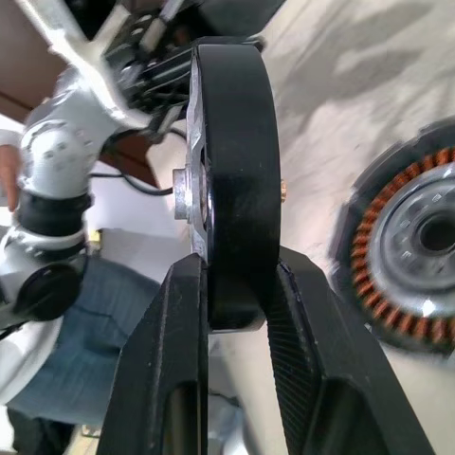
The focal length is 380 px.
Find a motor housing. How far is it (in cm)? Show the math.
Position in the image: (432, 238)
Edge pixels: (418, 135), (418, 352)
Span in pixels = 352 - 135 = 217 px
Actual span ≈ 9.1 cm
Depth = focal length × actual span / span in pixels = 380 × 9.1 / 217 = 15.9 cm
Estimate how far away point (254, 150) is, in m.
0.079
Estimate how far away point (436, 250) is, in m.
0.151
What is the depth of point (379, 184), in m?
0.180
